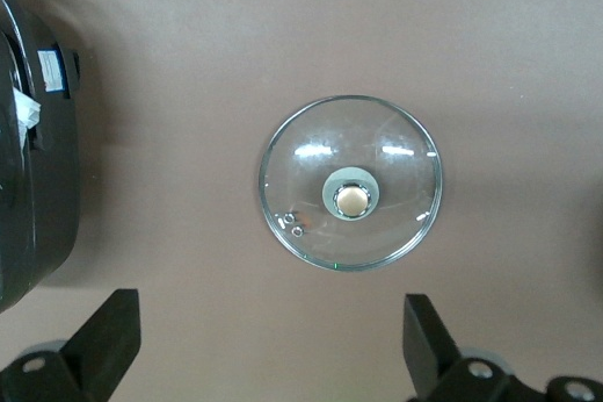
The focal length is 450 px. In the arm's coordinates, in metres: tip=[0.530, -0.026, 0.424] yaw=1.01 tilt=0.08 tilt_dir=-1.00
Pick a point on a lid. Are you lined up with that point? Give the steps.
Lid: pixel (349, 180)
Where the gripper would land: (304, 142)
Gap right in the image ≈ 0.056 m
Gap up in the image ≈ -0.043 m
Image right, in the arm's axes = (cos(yaw), sin(yaw)) = (cos(1.01), sin(1.01)) = (0.532, 0.847)
Image up, in the arm's axes = (-sin(yaw), cos(yaw)) = (-0.847, 0.532)
Move = gap right × image right + gap up × image up = 0.056 × (0.532, 0.847) + (-0.043) × (-0.847, 0.532) = (0.066, 0.025) m
Target = tip + move = (0.530, -0.026) + (0.066, 0.025) = (0.596, -0.001) m
Distance to move = √(0.066² + 0.025²) = 0.071 m
Lined up (within 0.02 m)? 0.071 ≥ 0.02, so no
